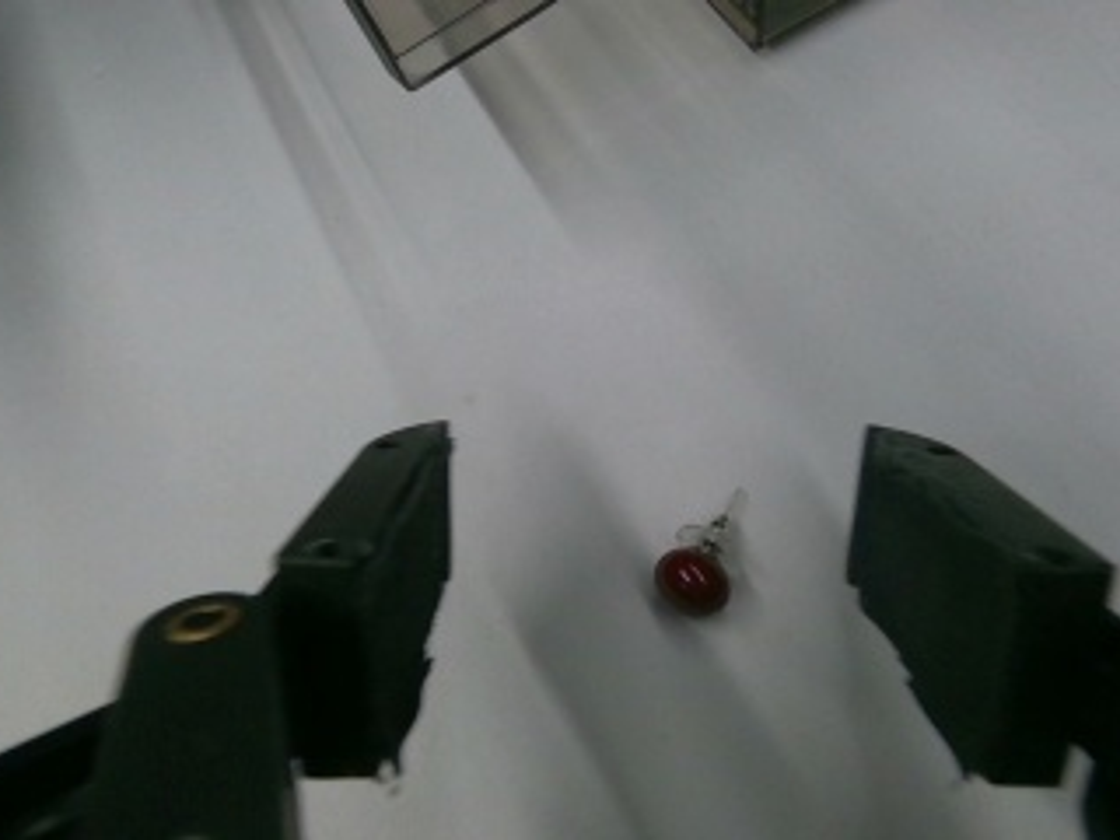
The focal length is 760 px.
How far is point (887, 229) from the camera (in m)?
0.133
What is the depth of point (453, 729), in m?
0.116
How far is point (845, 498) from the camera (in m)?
0.118
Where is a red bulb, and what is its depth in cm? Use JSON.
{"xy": [694, 586], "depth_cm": 11.3}
